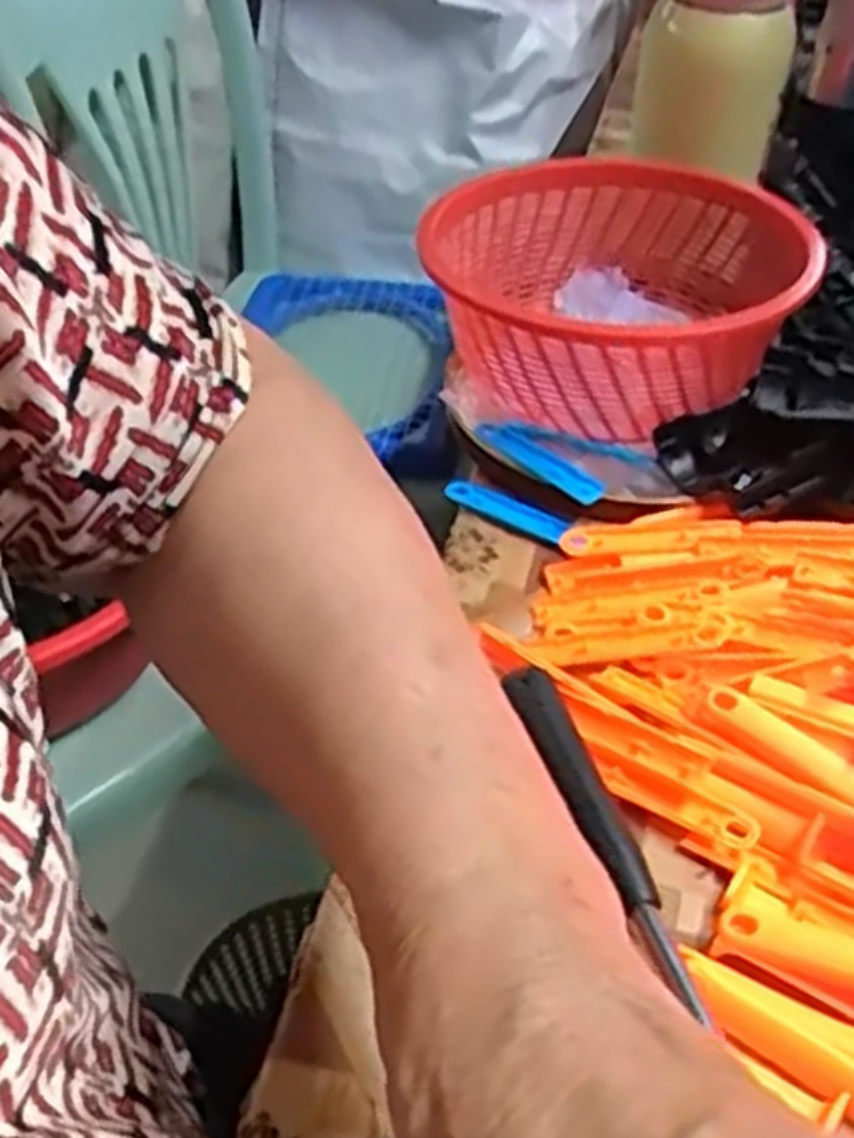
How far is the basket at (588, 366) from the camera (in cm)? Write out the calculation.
Edge pixels: (417, 253), (826, 253)
Real size ≈ 19.7 cm
Apparent size = 826 - 417 = 409 px
Focal length ≈ 1160 px
Depth = focal length × real size / apparent size = 1160 × 19.7 / 409 = 55.9 cm
